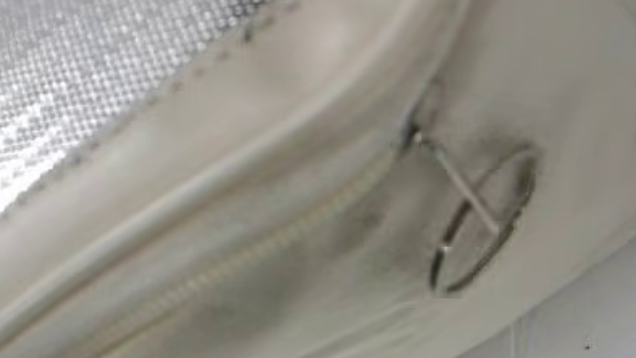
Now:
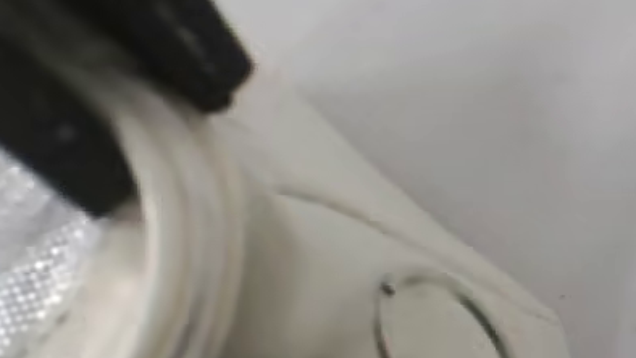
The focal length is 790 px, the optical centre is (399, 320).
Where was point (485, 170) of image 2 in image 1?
out of view
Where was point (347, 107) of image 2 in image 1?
out of view
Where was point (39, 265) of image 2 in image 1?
out of view
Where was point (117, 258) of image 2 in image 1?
out of view
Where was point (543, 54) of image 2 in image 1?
out of view
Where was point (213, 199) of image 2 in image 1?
out of view
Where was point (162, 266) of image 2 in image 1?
out of view
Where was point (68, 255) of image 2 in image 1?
out of view
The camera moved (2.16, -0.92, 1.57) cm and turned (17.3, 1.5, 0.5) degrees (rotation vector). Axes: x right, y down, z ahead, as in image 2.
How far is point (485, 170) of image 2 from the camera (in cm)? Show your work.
Match in image 1: out of view, so can't triangulate
Estimated depth ≈ 21.7 cm
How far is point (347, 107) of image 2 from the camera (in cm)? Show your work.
Match in image 1: out of view, so can't triangulate
Estimated depth ≈ 24.6 cm
